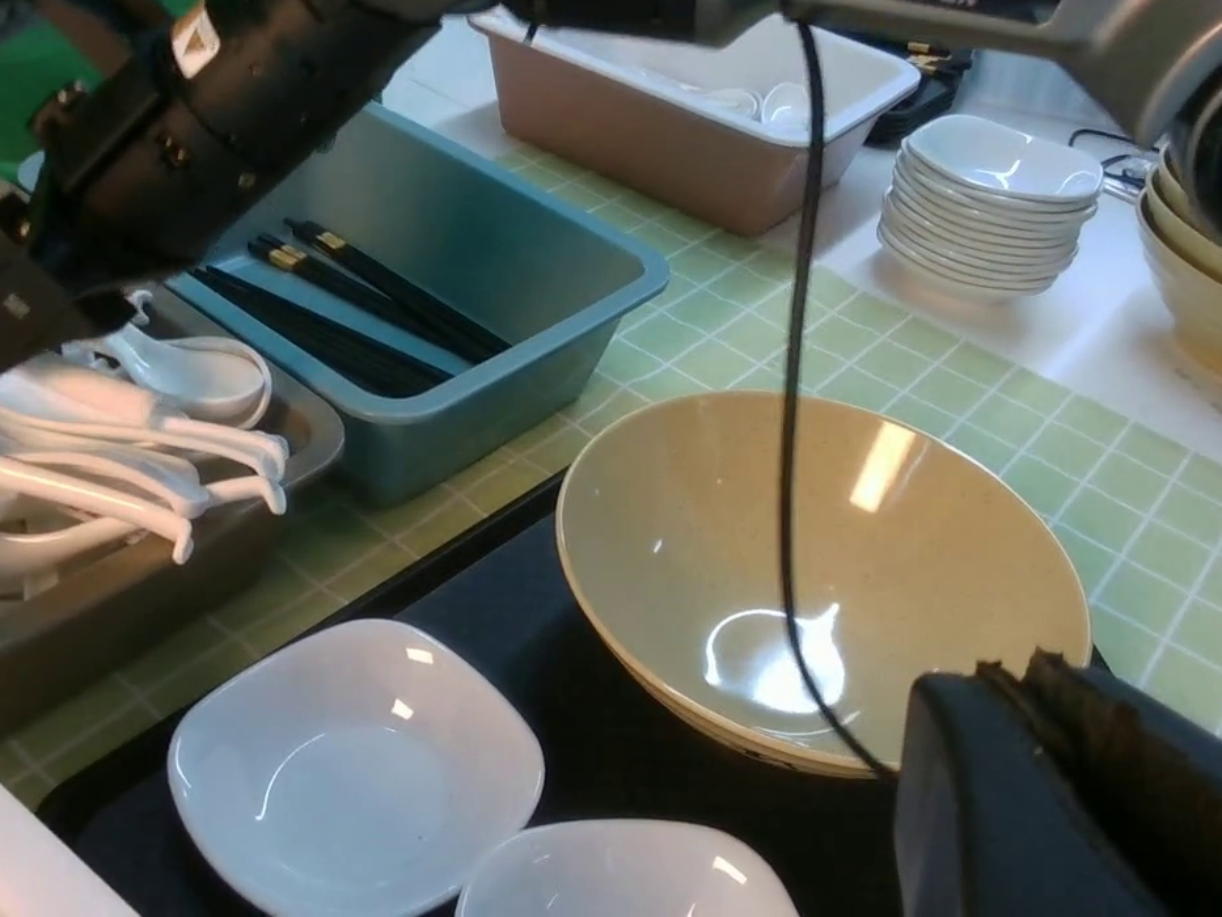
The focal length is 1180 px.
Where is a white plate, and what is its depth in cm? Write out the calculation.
Position in the image: (611, 866)
Endpoints: (480, 868), (769, 868)
Size in the image = 769 - 480 = 289 px
Real size: about 10.5 cm
Distance = focal length * real size / size in the image = 1180 * 10.5 / 289 = 42.9 cm
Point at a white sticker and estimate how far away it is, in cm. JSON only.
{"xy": [191, 34], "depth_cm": 36.9}
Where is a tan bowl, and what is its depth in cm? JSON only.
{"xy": [937, 584], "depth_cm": 54.7}
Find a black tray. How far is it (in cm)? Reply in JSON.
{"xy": [634, 768], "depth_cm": 49.4}
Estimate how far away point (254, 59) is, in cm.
35.8
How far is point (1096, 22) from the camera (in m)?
0.326
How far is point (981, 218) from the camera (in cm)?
79.2
